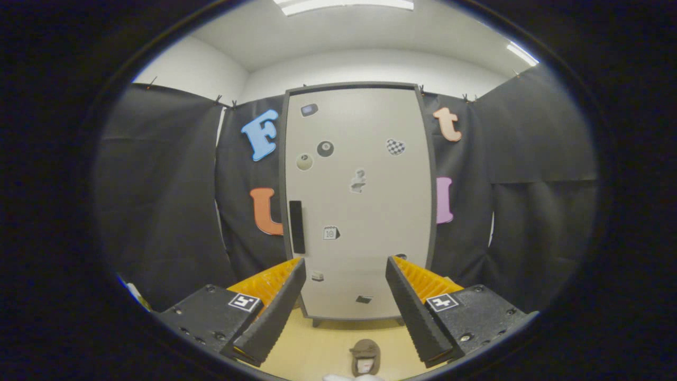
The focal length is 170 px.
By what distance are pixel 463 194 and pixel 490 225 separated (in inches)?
14.46

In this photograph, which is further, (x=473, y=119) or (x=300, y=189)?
(x=473, y=119)

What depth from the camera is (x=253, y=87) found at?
3.465 ft

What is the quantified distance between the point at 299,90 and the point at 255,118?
0.77 m

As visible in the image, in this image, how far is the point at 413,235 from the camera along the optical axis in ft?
1.32

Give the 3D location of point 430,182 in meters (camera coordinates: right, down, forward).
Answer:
(0.220, -0.044, 0.399)

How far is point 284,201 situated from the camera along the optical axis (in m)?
0.41

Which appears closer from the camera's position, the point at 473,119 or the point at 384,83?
the point at 384,83

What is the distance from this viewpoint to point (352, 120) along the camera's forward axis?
16.06 inches

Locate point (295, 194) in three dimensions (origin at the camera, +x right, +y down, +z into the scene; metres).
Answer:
(-0.120, -0.007, 0.420)

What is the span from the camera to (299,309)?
1.972 ft

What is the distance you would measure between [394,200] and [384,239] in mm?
112

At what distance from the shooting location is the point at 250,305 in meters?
0.06

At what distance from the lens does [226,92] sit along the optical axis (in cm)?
89.0

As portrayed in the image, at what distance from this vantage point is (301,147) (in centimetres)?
41.8

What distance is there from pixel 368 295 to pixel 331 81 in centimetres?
145.4

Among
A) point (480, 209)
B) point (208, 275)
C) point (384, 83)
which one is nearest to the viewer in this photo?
point (384, 83)

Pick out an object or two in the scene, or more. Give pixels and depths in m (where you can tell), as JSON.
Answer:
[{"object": "yellowish floor", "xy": [312, 348]}, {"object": "shoe cabinet", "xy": [360, 211], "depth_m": 0.412}, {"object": "black vertical handle", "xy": [296, 227], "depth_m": 0.416}, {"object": "brown shoe", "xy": [366, 357]}]
